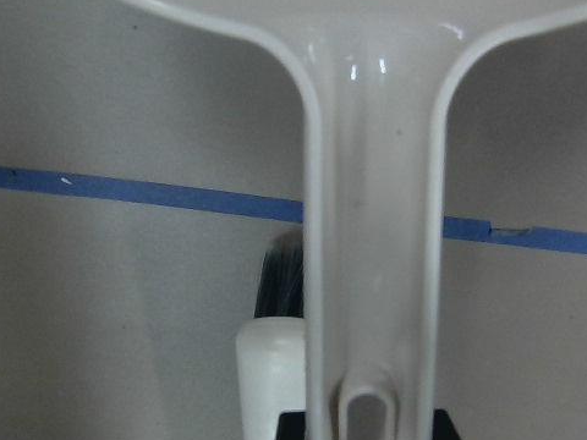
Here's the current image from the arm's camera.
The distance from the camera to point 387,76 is 14.1 cm.
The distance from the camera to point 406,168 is 14.3 cm.
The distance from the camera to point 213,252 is 24.1 cm.
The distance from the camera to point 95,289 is 25.7 cm.
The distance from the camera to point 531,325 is 24.3 cm.
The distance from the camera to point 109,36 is 20.3 cm.
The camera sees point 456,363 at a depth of 25.8 cm.
